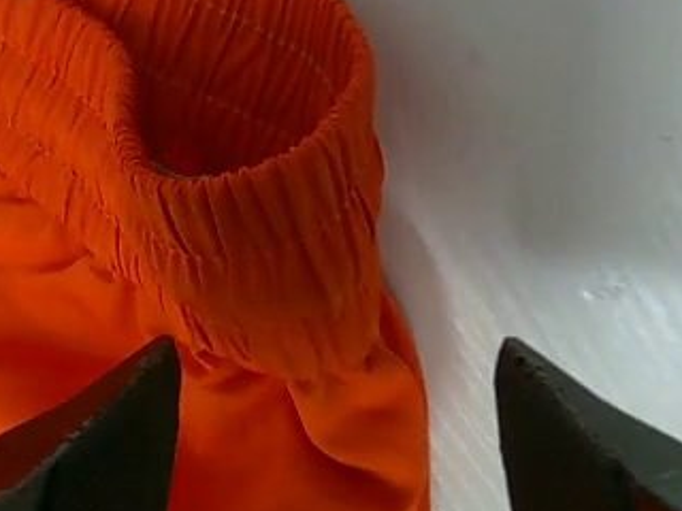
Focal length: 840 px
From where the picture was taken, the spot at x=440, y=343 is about 183 millimeters away.
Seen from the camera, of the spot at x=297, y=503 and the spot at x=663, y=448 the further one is the spot at x=297, y=503.
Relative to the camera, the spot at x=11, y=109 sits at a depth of 185 millimeters.
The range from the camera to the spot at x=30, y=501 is 78 millimeters.
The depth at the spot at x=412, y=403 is 182 millimeters.
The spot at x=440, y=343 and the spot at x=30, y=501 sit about 117 millimeters from each other.
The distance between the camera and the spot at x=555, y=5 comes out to 148 millimeters.
